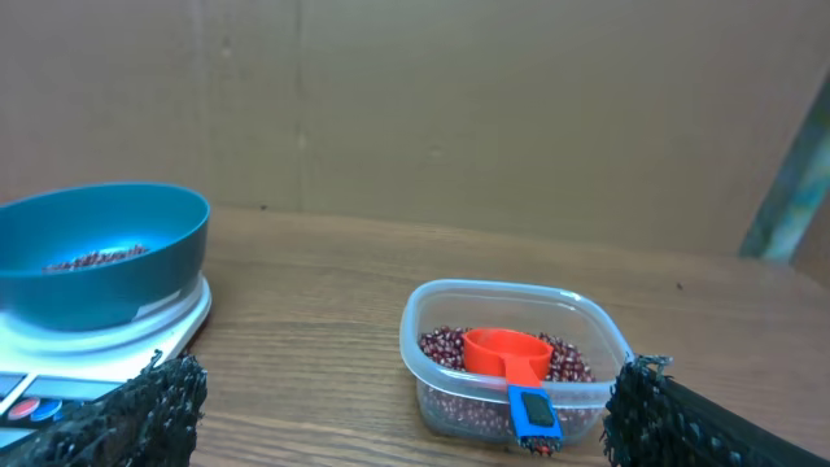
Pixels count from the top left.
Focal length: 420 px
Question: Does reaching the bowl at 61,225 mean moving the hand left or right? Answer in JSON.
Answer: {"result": "left"}

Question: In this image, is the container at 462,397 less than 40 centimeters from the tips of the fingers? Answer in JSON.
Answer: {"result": true}

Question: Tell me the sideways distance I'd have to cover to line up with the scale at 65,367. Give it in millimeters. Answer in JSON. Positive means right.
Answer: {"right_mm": -249}

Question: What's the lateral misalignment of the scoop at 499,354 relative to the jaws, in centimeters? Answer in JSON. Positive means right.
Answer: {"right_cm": 5.8}

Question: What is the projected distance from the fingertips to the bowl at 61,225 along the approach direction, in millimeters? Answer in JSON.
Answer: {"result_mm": 273}

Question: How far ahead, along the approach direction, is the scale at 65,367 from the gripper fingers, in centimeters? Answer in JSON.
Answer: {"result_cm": 15.8}

